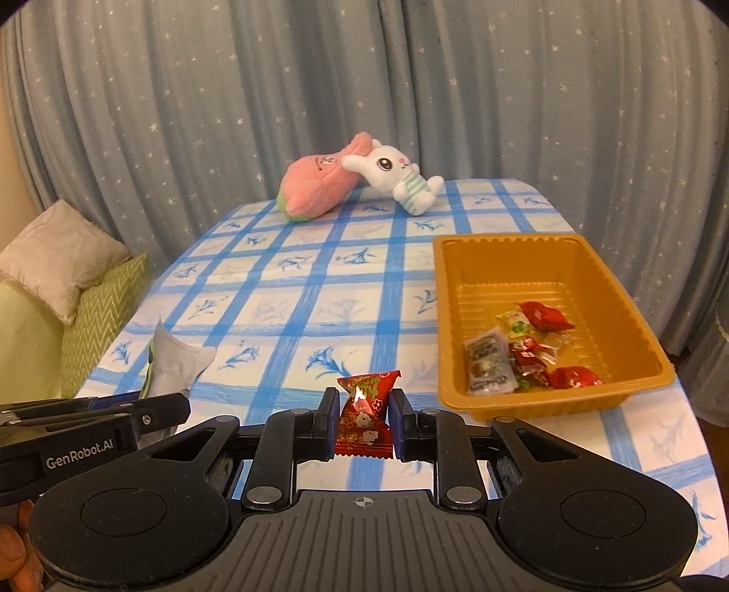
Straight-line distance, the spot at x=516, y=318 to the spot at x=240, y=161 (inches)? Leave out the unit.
33.4
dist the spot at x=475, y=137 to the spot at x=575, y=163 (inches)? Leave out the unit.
11.5
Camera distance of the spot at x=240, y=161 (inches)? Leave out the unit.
33.8
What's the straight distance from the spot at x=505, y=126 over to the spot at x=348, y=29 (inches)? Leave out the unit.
18.2
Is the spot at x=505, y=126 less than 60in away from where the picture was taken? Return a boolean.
True
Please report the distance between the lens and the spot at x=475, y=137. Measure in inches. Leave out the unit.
29.5
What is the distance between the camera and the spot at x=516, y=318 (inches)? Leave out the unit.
14.1
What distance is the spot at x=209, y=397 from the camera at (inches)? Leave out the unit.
13.9
